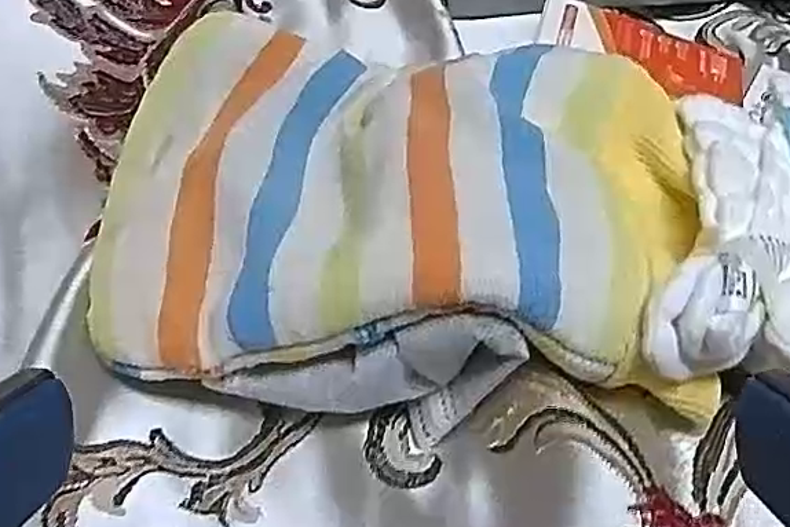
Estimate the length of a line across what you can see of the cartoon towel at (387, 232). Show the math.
Actual size ≈ 14.5 cm
Edge pixels: (107, 204), (678, 262)
Size in the image = sqrt((678 - 107)^2 + (262 - 204)^2) = 574 px
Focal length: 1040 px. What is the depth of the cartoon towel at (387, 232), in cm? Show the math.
Depth = focal length * actual size / size in the image = 1040 * 14.5 / 574 = 26.3 cm
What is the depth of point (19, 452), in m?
0.119
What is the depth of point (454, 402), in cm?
23.9
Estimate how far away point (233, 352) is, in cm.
23.7
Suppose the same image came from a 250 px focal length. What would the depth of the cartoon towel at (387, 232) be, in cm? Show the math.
Depth = focal length * actual size / size in the image = 250 * 14.5 / 574 = 6.3 cm
